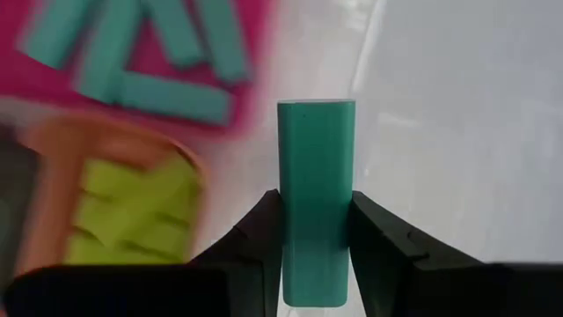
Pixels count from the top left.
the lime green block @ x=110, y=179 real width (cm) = 2.4
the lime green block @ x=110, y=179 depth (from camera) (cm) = 19.8
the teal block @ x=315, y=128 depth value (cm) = 8.6
